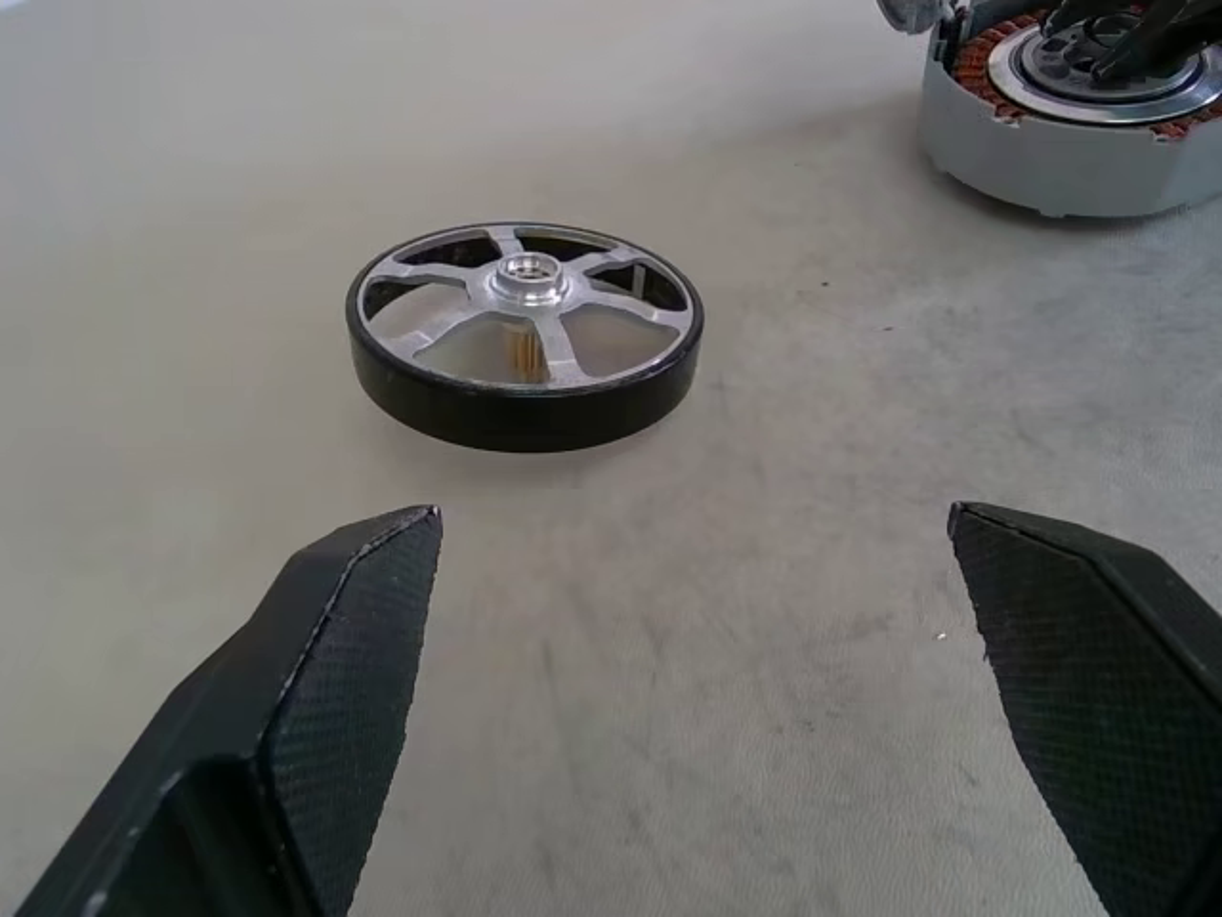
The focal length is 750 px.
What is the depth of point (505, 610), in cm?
15.0
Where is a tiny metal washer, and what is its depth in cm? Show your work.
Pixel: (527, 276)
Opposite edges: (350, 338), (699, 338)
Span in the image = 699 - 350 = 349 px
Real span ~ 7.4 cm
Depth = focal length * real span / span in the image = 750 * 7.4 / 349 = 15.9 cm
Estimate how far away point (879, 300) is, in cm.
19.3
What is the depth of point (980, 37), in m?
0.227
